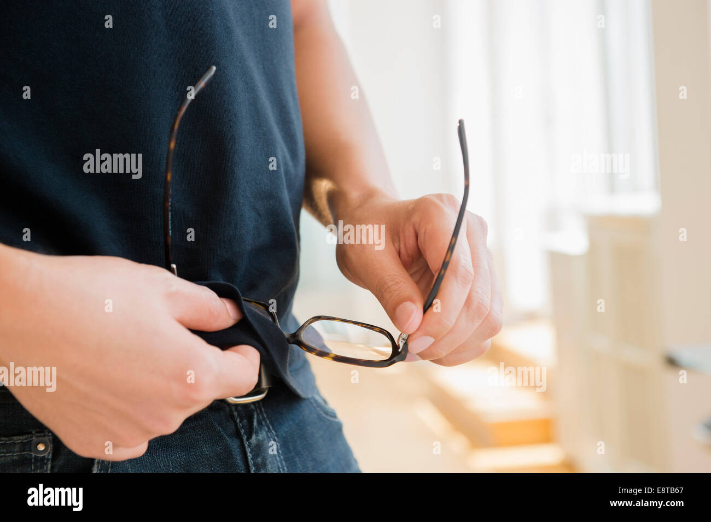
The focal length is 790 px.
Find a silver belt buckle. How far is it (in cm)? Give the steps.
Position in the image: (255, 391)
Endpoints: (229, 403), (270, 375)
Size in the image = √((270 - 229)² + (403 - 375)²) = 50 px
True size ≈ 2.7 cm
Depth = focal length × true size / size in the image = 790 × 2.7 / 50 = 42.7 cm
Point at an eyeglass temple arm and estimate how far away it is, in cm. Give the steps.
Position in the image: (455, 232)
Endpoints: (402, 347), (462, 119)
Size in the image = √((462 - 402)² + (347 - 119)²) = 236 px
True size ≈ 12.5 cm
Depth = focal length × true size / size in the image = 790 × 12.5 / 236 = 41.8 cm
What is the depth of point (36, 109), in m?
0.401
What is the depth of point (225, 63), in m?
0.436
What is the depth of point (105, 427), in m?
0.346
